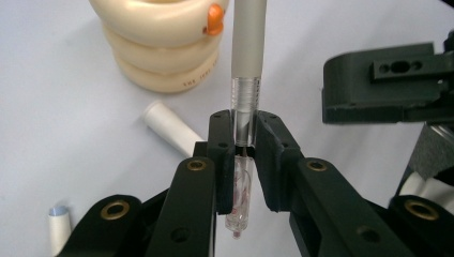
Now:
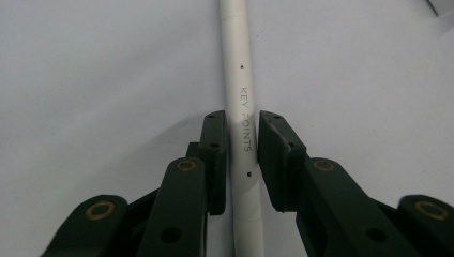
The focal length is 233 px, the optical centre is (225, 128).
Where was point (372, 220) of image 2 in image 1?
on the gripper
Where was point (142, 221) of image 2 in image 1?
on the gripper
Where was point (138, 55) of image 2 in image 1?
out of view
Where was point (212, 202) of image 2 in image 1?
on the gripper
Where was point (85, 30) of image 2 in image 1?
out of view
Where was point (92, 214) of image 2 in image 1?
on the gripper
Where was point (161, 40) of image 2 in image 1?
out of view
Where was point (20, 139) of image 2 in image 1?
out of view
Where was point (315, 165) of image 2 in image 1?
on the gripper
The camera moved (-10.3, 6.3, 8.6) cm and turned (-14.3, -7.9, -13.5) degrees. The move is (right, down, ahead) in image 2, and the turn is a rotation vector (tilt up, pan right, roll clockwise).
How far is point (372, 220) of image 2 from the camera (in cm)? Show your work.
Match in image 1: it moves with the camera, so can't triangulate
Depth by eye ≈ 5.0 cm
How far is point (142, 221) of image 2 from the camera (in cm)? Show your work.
Match in image 1: it moves with the camera, so can't triangulate
Depth by eye ≈ 6.3 cm
